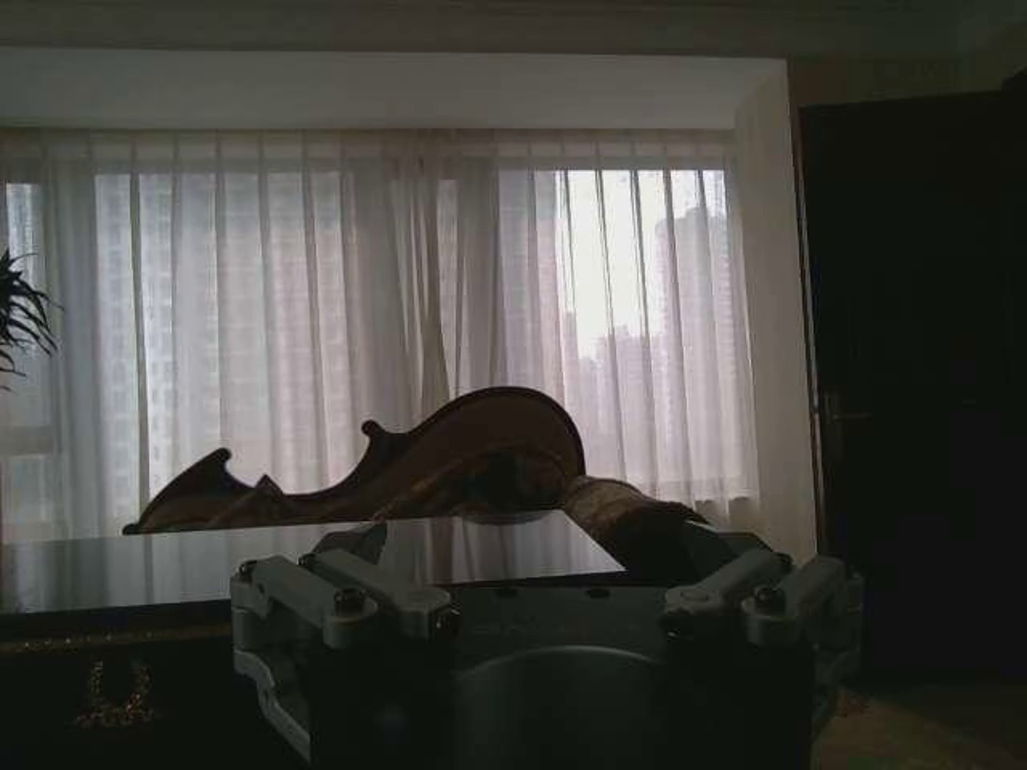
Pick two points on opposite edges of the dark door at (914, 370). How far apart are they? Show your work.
Real size ≈ 193.0 cm
Edges: (914, 100), (914, 676)
Apparent size = 676 - 100 = 576 px
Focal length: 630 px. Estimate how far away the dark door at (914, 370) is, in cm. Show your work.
Depth = focal length * real size / apparent size = 630 * 193.0 / 576 = 211.1 cm
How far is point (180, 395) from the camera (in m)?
2.80
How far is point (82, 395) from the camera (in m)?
2.75
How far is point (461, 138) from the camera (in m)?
3.01
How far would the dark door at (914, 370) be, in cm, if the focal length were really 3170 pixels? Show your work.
Depth = focal length * real size / apparent size = 3170 * 193.0 / 576 = 1062.2 cm
